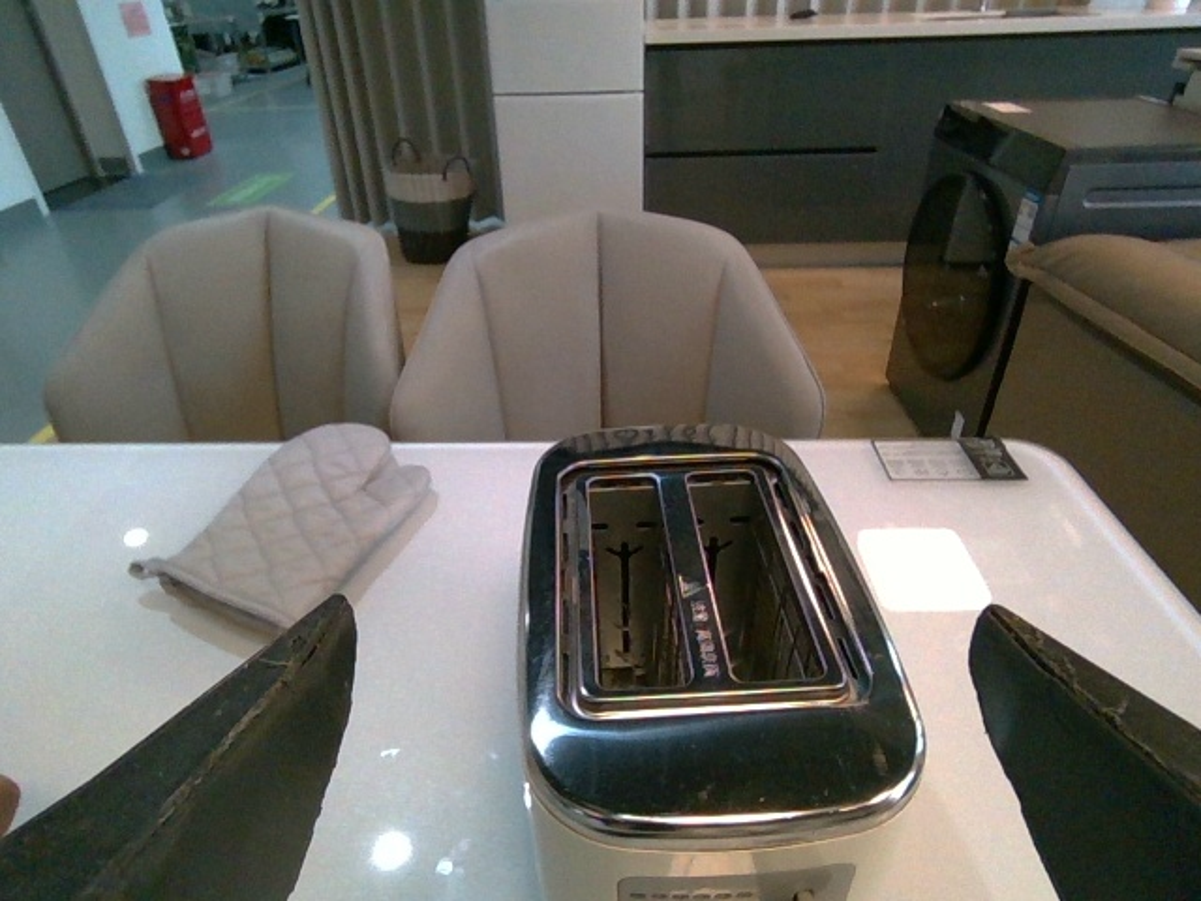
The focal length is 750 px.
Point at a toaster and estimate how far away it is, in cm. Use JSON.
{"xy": [723, 736], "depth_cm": 26.5}
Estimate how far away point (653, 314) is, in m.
0.91
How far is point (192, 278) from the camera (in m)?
0.95
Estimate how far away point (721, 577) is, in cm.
44.3
